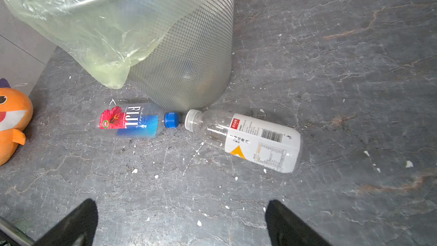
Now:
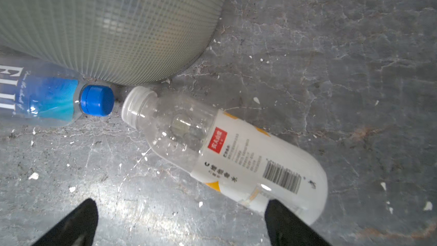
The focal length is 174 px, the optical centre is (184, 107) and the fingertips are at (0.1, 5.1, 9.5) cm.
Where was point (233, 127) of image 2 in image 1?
[243, 117]
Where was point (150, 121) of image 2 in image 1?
[200, 126]
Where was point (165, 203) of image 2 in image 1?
[213, 179]
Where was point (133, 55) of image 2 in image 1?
[189, 93]
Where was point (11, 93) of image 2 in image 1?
[136, 117]
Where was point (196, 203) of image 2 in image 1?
[233, 178]
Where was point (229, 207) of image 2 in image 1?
[255, 178]
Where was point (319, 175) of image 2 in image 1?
[293, 133]
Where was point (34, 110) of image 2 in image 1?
[145, 124]
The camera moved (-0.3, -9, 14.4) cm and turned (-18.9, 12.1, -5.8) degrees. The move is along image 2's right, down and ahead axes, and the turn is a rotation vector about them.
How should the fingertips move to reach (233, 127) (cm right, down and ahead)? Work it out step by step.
In image 1: (243, 117)
Lens distortion: small
Without the rotation = (243, 117) rotated by (18.9, -12.1, 5.8) degrees = (207, 63)
Shift in y = 63 - 127 = -64 px
Pixels from centre = 63 - 107 = -44 px
Depth = (focal length * move down - pixels from centre * move ahead) / shift = (174 * (-9) - (-44) * 14.4) / (-64) = (-1566 - (-633.6)) / (-64) = -932.4 / (-64) = 14.6 cm
Right of the camera = (x - centre x) * depth / focal length = (233 - 184) * 14.6 / 174 = 4.1 cm
Down from the camera = (y - centre y) * depth / focal length = (127 - 107) * 14.6 / 174 = 1.7 cm
From the fingertips = (right, down, depth) - fingertips = (4.1, 1.7, 14.6) - (0.1, 5.1, 9.5) = (4.0, -3.4, 5.1) cm
If I closed now, would that point be between the fingertips? no
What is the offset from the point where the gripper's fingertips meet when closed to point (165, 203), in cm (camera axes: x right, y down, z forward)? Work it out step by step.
In image 1: (213, 179)
Lens distortion: small
Without the rotation = (213, 179) rotated by (18.9, -12.1, 5.8) degrees = (171, 118)
Shift in y = 118 - 203 = -85 px
Pixels from centre = 118 - 107 = 11 px
Depth = (focal length * move down - pixels from centre * move ahead) / shift = (174 * (-9) - 11 * 14.4) / (-85) = (-1566 - 158.4) / (-85) = -1724.4 / (-85) = 20.3 cm
Right of the camera: about -2.3 cm
Down from the camera: about 10.3 cm
From the fingertips = (right, down, depth) - fingertips = (-2.3, 10.3, 20.3) - (0.1, 5.1, 9.5) = (-2.4, 5.2, 10.8) cm
If I closed now, would that point be between the fingertips? no
